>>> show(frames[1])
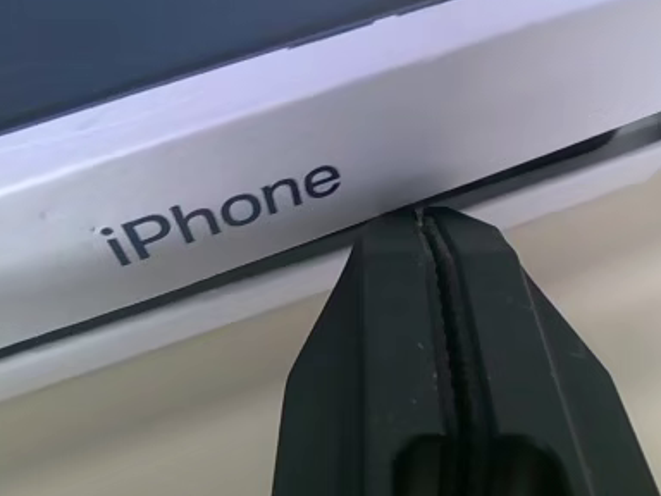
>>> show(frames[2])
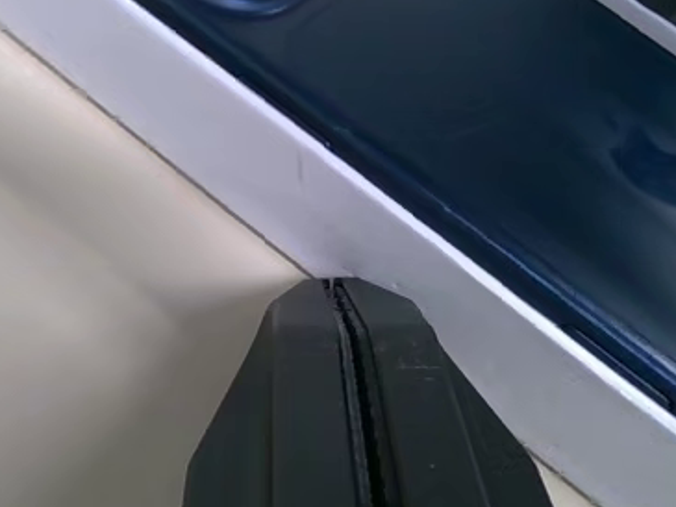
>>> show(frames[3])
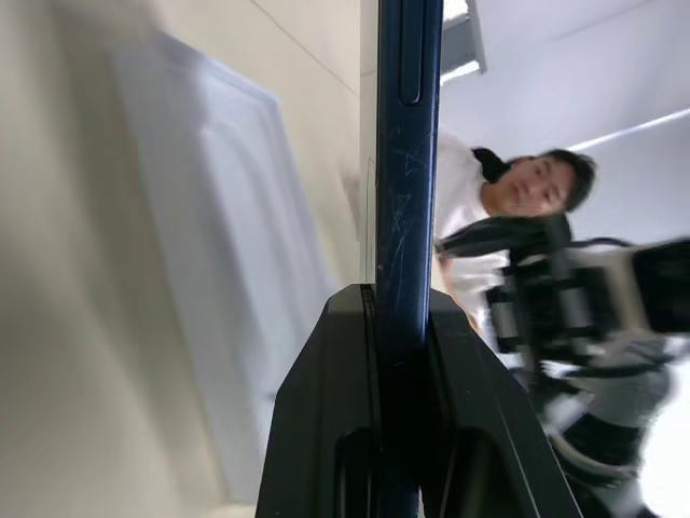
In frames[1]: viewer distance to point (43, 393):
11cm
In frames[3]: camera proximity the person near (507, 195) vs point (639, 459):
point (639, 459)
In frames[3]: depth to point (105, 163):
14cm
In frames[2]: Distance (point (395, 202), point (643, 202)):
4cm
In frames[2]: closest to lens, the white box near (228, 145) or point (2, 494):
point (2, 494)
